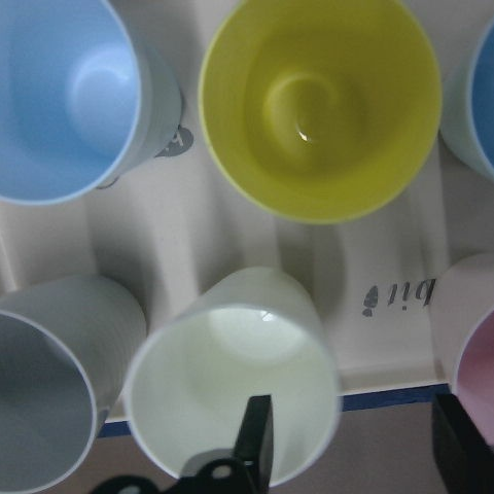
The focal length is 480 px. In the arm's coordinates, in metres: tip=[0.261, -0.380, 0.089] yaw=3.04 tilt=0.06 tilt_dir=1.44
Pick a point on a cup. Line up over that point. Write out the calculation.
Cup: pixel (81, 100)
Going straight down, the gripper lands at: (339, 327)
Error right in the picture ≈ -0.119 m
Error up in the picture ≈ 0.116 m
Picture right, in the arm's axes = (cos(yaw), sin(yaw)) = (cos(3.04), sin(3.04)) = (-0.995, 0.101)
Picture up, in the arm's axes = (-sin(yaw), cos(yaw)) = (-0.101, -0.995)
Move = error right × picture right + error up × picture up = -0.119 × (-0.995, 0.101) + 0.116 × (-0.101, -0.995) = (0.107, -0.127) m
Goal = tip + move = (0.261, -0.380) + (0.107, -0.127) = (0.368, -0.507) m
Distance to move = √(0.107² + (-0.127)²) = 0.166 m
Already lined up (within 0.02 m)? 0.166 ≥ 0.02, so no
